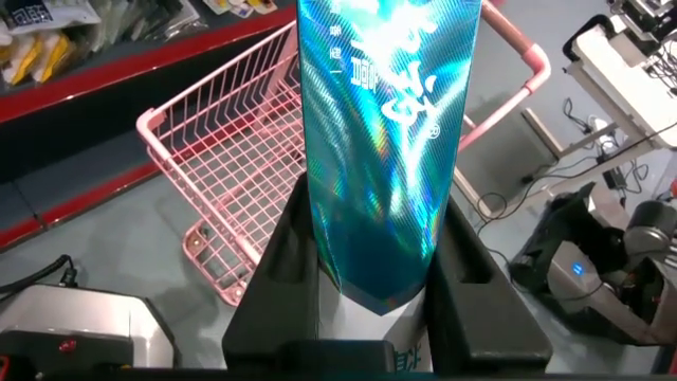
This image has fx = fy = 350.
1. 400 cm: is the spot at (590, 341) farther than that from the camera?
no
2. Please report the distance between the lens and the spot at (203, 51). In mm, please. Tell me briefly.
Measured from the camera, the spot at (203, 51) is 892 mm away.
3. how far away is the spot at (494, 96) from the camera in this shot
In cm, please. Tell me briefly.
Seen from the camera, the spot at (494, 96) lies at a depth of 188.6 cm.
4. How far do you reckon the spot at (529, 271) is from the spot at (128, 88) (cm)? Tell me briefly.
The spot at (529, 271) and the spot at (128, 88) are 155.0 cm apart.
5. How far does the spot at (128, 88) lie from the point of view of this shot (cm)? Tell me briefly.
From the viewpoint of this photo, the spot at (128, 88) is 87.7 cm away.
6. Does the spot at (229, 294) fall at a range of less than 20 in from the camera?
no
